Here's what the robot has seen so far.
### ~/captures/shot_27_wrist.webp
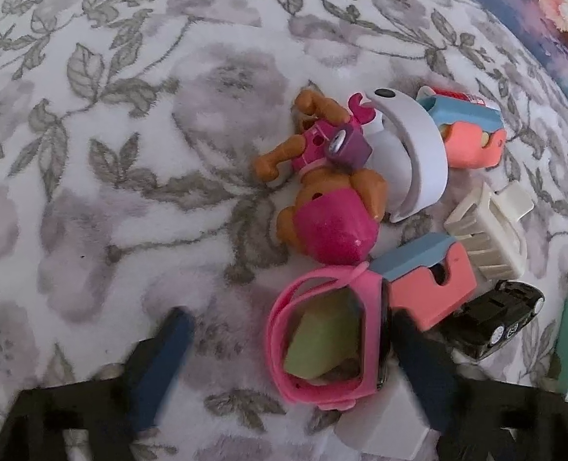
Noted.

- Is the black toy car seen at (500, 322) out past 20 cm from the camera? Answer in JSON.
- {"result": false}
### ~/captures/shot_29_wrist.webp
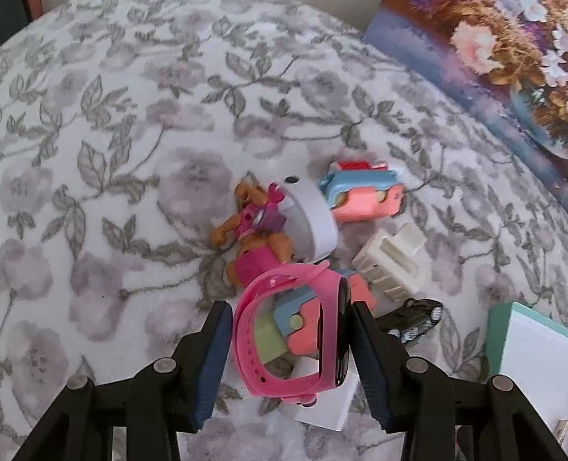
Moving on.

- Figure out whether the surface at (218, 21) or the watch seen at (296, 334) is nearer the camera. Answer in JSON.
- {"result": "watch seen at (296, 334)"}
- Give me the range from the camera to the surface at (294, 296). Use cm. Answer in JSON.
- {"result_cm": 19.9}
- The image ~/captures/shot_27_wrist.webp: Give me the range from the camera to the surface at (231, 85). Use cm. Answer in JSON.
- {"result_cm": 14.7}
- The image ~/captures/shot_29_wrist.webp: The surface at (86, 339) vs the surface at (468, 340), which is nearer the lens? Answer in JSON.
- {"result": "surface at (86, 339)"}
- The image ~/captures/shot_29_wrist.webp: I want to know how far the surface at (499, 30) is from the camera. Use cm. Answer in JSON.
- {"result_cm": 26.0}
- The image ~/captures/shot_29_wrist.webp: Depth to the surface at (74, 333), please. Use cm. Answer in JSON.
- {"result_cm": 16.6}
